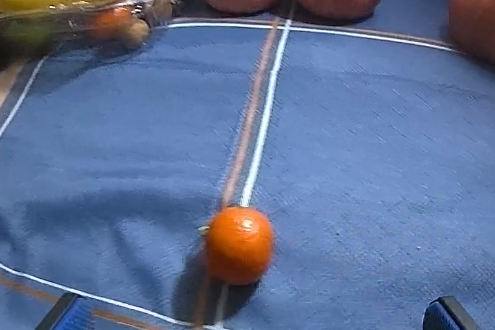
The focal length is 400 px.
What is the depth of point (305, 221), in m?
0.206
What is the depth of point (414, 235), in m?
0.195
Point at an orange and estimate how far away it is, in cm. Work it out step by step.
Location: (239, 239)
Opposite edges: (239, 207), (239, 285)
Apparent span = 285 − 207 = 78 px
True span ≈ 3.6 cm
Distance = focal length × true span / apparent span = 400 × 3.6 / 78 = 18.5 cm
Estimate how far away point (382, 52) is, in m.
0.271
